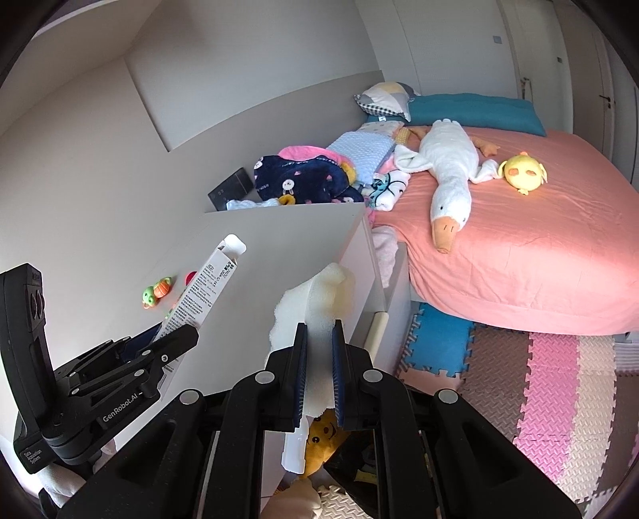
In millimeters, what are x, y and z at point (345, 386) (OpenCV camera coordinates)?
(9, 38, 74)

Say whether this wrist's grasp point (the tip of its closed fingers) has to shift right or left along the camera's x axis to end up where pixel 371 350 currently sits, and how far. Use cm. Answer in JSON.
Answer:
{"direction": "right", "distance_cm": 12.2}

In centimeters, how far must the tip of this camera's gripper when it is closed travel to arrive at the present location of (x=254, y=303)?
21.1

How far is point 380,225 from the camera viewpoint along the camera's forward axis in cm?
79.4

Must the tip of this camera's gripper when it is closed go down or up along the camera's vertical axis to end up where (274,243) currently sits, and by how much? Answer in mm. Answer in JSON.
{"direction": "up", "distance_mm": 79}

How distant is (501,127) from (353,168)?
4.449 ft

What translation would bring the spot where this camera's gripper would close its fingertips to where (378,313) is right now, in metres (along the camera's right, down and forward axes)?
(0.151, 0.077, 0.480)

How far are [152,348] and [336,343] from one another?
0.124 metres

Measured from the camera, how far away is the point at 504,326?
76.8 centimetres

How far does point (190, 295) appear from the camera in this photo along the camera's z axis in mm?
180

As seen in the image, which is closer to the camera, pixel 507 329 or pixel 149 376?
pixel 149 376

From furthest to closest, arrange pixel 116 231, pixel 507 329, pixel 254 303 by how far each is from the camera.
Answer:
pixel 507 329, pixel 116 231, pixel 254 303

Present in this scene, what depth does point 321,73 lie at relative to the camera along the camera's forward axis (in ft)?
3.564

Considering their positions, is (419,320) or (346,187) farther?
(419,320)

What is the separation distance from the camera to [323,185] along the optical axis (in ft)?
2.037

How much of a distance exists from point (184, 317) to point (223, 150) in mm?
685

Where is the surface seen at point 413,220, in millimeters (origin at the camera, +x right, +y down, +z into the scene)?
(308, -157, 751)

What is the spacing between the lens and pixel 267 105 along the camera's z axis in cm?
79.6

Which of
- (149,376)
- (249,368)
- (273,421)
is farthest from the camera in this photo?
(249,368)

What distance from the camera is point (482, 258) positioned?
65.0 cm

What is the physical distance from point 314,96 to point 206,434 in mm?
1365

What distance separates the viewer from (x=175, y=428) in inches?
1.90

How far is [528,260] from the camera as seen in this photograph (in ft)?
1.844

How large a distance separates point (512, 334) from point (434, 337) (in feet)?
1.192

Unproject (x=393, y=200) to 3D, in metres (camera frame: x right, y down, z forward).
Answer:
(0.256, -0.237, 0.805)

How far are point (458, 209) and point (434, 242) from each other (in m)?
0.129

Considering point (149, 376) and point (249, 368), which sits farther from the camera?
point (249, 368)
